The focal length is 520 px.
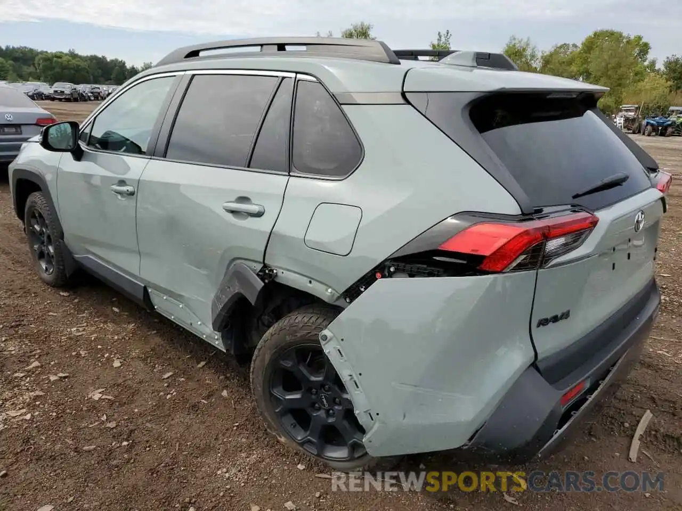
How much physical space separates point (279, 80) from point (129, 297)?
72.9 inches

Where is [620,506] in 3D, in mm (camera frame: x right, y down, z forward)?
(1216, 1091, 2238)

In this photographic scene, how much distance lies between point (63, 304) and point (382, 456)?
3140 mm

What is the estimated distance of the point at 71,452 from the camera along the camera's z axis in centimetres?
252

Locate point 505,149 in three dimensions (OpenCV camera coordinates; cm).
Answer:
(60, -39, 189)

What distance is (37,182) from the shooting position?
13.5ft

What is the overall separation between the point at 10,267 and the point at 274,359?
381 cm

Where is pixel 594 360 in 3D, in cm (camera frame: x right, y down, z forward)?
(100, 41, 203)

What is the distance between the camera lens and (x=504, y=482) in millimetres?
2379

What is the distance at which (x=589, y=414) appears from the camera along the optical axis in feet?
6.82

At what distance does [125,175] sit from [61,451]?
61.9 inches

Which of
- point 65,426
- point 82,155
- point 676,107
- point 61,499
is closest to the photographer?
point 61,499

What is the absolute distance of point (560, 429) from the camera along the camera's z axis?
1.88 m

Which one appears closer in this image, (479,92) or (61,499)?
(479,92)

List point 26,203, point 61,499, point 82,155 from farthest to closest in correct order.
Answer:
point 26,203 → point 82,155 → point 61,499

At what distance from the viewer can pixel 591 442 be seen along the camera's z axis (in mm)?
2641

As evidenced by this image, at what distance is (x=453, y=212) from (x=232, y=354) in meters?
1.56

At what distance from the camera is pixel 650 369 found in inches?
129

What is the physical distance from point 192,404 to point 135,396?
1.15 ft

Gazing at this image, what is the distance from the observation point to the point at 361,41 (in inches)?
93.1

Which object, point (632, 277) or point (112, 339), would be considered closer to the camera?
point (632, 277)

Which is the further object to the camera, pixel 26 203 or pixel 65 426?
pixel 26 203

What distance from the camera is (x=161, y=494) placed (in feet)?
7.48
